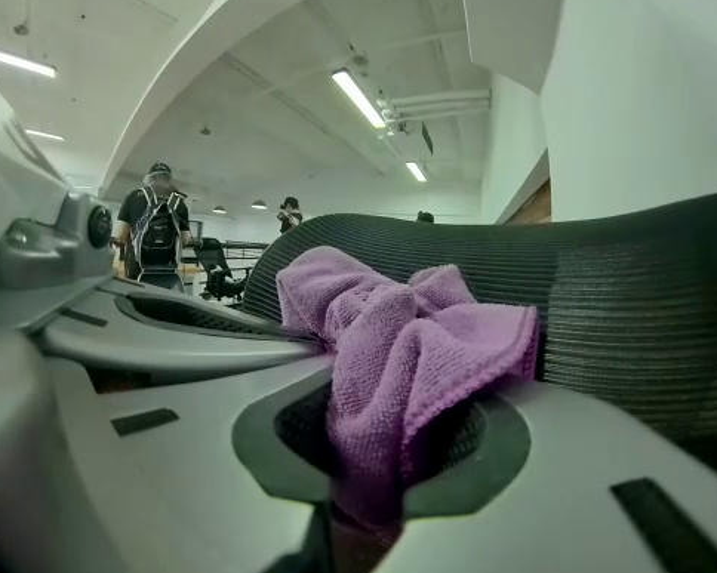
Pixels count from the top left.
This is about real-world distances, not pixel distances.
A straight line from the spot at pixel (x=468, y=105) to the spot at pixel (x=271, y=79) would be 2.60 m long.
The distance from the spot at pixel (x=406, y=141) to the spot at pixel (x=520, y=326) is 3.71 m.
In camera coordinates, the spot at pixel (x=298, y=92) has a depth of 2.42 m.
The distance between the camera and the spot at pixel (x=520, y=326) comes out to 0.07 m.
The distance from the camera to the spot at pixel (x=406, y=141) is 2.93 m.
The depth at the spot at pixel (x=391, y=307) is 0.09 m.
